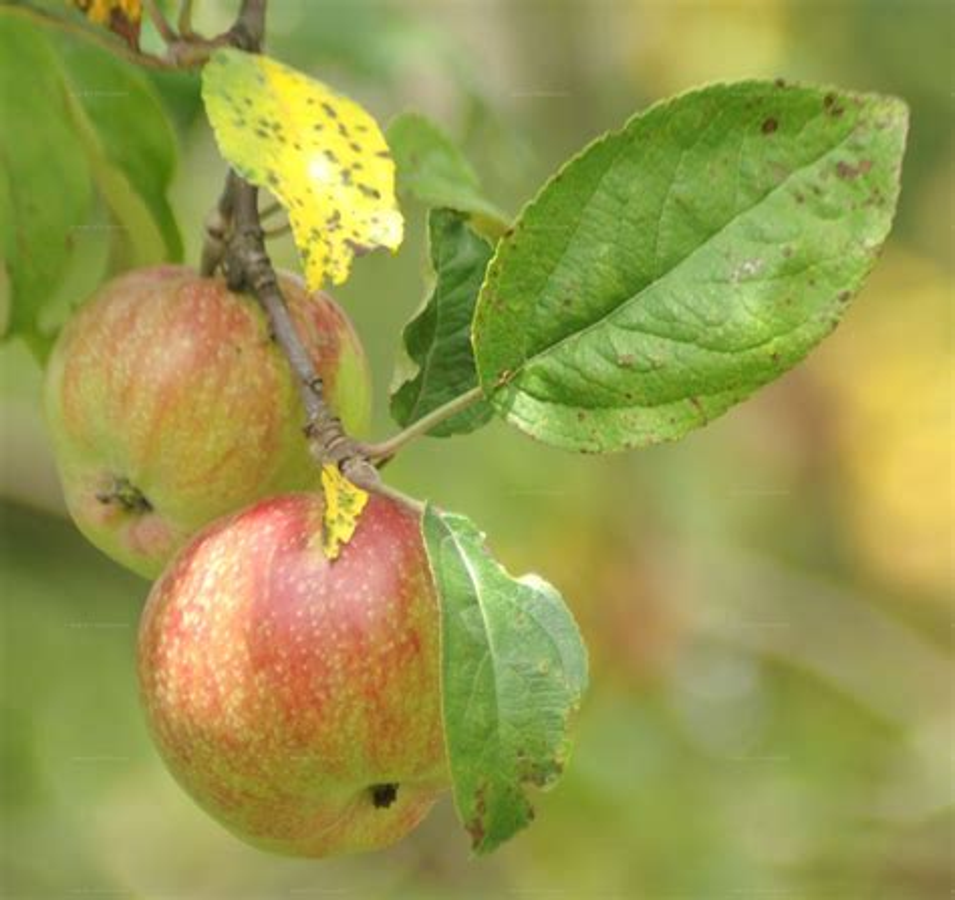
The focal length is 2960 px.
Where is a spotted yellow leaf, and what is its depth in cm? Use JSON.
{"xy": [307, 158], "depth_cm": 54.5}
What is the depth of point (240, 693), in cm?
53.3
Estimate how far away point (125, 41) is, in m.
0.59
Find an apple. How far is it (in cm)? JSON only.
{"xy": [301, 675], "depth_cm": 52.9}
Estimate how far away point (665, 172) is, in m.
0.52
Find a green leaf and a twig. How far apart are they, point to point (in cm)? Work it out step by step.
Green leaf: at (688, 260), depth ≈ 52.2 cm
Twig: at (285, 331), depth ≈ 57.3 cm
Offset in the image plane ≈ 7.5 cm
Depth offset = 57.3 − 52.2 = 5.1 cm
Straight-line distance = √(offset in the image plane² + depth offset²) = √(7.5² + 5.1²) = 9.1 cm
